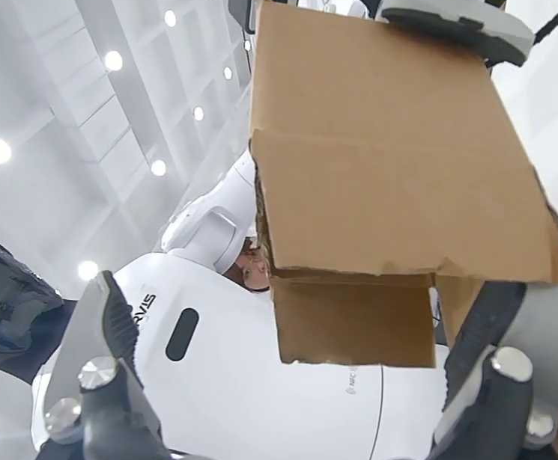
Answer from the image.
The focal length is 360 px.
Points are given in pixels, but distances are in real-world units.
d(pixel x=186, y=49, pixel x=307, y=262): 670 cm.
pixel x=49, y=339 distance to camera: 51 cm.
distance from camera to pixel x=186, y=49: 593 cm.
3D dist pixel x=458, y=81 to pixel x=88, y=133: 517 cm.
which farther pixel x=458, y=81 vs pixel x=145, y=212: Pixel x=145, y=212.
deeper object, pixel x=307, y=262 vs pixel x=431, y=3: Pixel x=431, y=3.
